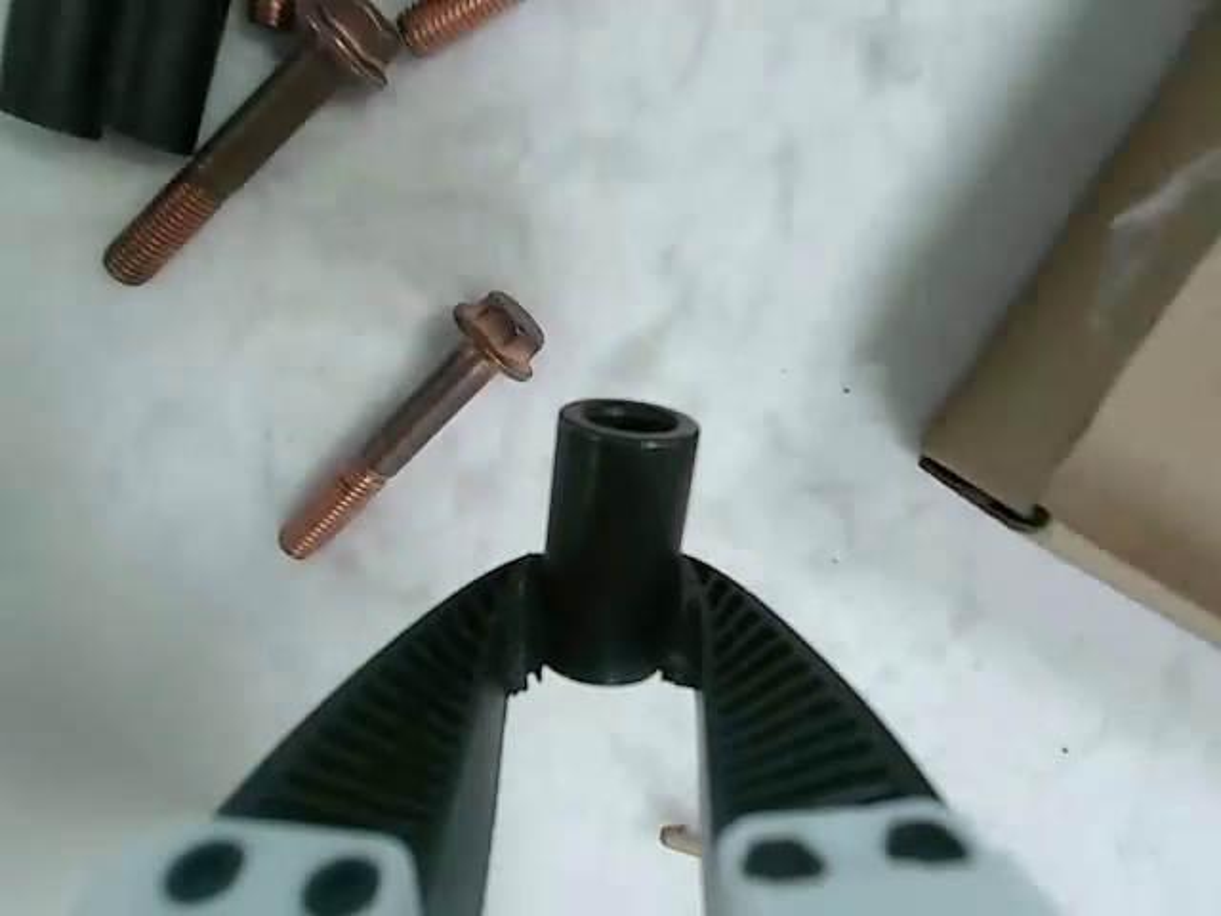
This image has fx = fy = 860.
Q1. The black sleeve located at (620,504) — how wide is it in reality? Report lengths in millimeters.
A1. Width-wise, the black sleeve located at (620,504) comes in at 18 mm.

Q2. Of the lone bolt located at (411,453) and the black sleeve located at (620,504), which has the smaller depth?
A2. Weighing the lone bolt located at (411,453) against the black sleeve located at (620,504) for camera distance, the nearer is the black sleeve.

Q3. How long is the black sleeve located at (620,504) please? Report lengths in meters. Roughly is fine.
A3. Measured along its longest side, the black sleeve located at (620,504) is about 0.04 m.

